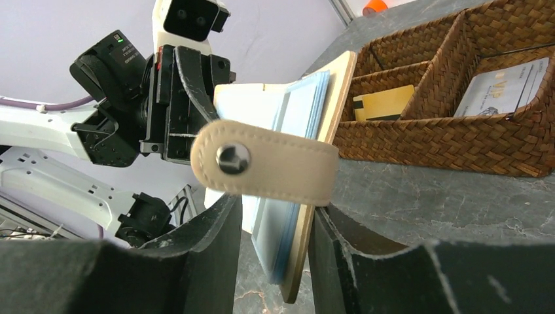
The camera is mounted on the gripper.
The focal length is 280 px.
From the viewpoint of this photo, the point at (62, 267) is 3.2 centimetres away.
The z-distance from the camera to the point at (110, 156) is 34.3 centimetres.
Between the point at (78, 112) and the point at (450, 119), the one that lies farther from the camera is the point at (78, 112).
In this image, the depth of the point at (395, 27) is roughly 62.1 centimetres.
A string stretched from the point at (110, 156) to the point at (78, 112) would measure 7.1 centimetres.
